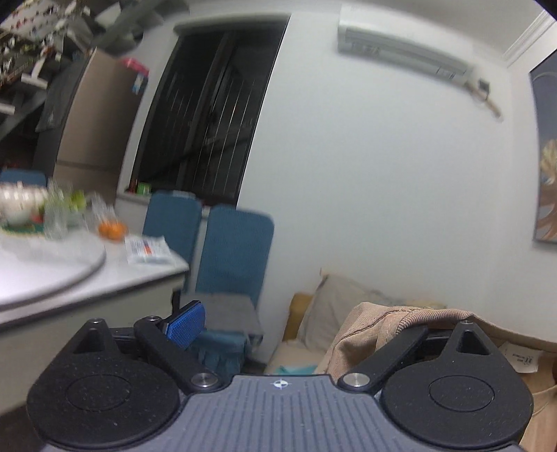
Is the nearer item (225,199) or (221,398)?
(221,398)

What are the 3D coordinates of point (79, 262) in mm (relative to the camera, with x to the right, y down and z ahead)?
(-424, 40, 425)

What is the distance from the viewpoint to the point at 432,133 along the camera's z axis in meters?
1.117

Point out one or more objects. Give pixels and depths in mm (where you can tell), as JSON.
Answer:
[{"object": "ribbed knit garment", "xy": [379, 321]}, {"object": "dark doorway", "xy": [208, 115], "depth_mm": 1442}, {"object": "white table", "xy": [104, 274], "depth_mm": 467}, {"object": "white care label", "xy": [518, 358]}]

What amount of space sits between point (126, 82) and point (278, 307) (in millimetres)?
1741

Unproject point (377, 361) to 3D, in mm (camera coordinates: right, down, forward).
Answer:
(29, 36, 70)

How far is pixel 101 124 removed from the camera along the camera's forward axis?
1.245 meters

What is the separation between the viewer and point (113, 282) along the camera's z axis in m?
0.453

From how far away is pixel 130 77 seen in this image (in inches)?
50.37

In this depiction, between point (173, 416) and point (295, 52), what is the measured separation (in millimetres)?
1602

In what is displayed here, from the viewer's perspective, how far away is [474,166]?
108.6 cm

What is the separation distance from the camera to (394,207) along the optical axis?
1175mm

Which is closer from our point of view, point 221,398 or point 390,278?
point 221,398

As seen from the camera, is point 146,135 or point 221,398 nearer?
point 221,398

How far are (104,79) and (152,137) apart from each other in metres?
0.557

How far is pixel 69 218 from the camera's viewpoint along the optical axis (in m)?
0.596

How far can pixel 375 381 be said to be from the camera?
6.0cm

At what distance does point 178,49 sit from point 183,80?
335 millimetres
